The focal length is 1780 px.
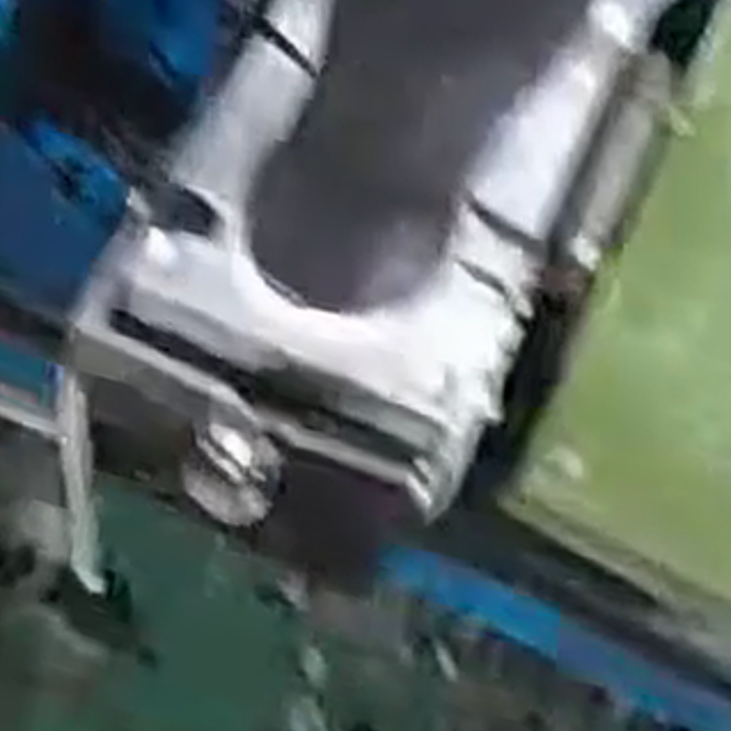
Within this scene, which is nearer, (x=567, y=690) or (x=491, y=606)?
(x=491, y=606)

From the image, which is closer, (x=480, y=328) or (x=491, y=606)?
(x=480, y=328)

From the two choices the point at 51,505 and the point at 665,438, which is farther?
the point at 51,505

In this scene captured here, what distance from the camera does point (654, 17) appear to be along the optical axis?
1011 millimetres

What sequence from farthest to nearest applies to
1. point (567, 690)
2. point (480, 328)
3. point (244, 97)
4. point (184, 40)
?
1. point (567, 690)
2. point (184, 40)
3. point (244, 97)
4. point (480, 328)

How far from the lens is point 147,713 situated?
1703 millimetres

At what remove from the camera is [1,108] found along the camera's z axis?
1.137 meters

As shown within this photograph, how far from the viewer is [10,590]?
1716 mm

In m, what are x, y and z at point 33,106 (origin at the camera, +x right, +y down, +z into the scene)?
(-0.216, -0.168, 1.136)

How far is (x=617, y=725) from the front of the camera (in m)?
1.688

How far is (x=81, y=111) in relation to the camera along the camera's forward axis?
1.132 m

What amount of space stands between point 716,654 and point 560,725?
0.714 meters

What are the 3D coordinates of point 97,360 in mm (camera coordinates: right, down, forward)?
(-132, -2, 875)

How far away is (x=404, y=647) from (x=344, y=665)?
0.059 meters

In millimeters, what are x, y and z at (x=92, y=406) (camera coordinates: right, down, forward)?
(-138, 21, 901)

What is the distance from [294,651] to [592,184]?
82.7 cm

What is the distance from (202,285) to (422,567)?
0.364 m

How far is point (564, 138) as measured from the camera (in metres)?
1.012

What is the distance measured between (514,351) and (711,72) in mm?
216

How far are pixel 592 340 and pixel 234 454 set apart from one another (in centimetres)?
26.0

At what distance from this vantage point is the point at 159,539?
175.3cm

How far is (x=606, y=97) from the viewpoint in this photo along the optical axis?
0.998 m

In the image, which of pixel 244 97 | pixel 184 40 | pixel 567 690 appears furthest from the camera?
pixel 567 690
